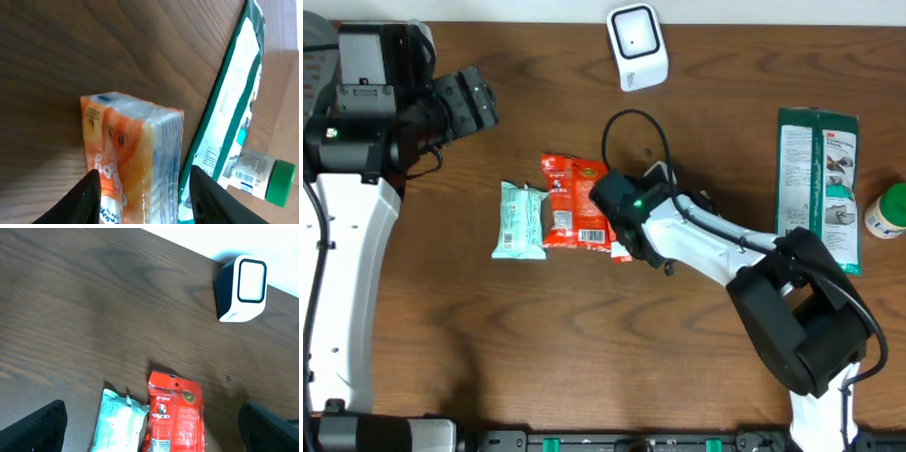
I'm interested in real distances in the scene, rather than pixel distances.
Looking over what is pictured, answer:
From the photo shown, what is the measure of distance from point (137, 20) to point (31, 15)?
62 mm

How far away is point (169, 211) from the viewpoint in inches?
3.95

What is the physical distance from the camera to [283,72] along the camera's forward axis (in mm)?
564

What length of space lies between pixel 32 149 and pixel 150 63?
91mm

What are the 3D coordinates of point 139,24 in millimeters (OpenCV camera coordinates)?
(-7, -55, 126)

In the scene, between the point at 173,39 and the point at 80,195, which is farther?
the point at 173,39

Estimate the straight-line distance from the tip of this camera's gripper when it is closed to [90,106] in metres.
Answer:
0.045

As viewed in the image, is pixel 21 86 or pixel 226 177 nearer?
pixel 21 86

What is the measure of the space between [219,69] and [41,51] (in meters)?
0.195

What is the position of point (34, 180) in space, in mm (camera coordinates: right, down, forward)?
(-56, 34, 96)

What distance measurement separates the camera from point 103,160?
9.8 cm

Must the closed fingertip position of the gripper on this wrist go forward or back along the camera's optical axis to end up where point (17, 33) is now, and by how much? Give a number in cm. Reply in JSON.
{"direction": "back", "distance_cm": 1.7}

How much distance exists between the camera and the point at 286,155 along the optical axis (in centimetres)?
63.6

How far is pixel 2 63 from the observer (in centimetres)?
7.6

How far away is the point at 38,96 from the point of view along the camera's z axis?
0.292 feet

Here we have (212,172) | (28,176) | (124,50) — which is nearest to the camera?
(28,176)

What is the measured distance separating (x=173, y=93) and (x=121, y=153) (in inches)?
3.87

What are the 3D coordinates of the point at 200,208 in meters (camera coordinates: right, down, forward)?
(0.021, 0.039, 0.084)

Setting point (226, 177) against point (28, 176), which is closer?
point (28, 176)

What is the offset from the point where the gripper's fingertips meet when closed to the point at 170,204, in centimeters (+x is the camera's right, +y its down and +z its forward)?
(1.5, 1.1, 0.5)

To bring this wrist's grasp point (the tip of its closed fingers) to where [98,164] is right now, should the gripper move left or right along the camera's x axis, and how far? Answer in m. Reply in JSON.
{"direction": "left", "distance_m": 0.022}

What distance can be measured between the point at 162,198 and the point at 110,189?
0.084ft

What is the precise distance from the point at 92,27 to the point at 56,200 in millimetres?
95

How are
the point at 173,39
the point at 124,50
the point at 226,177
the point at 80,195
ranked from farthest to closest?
1. the point at 226,177
2. the point at 173,39
3. the point at 124,50
4. the point at 80,195

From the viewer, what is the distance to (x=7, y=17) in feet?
0.243

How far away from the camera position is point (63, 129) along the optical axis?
0.334ft

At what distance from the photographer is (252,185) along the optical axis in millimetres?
305
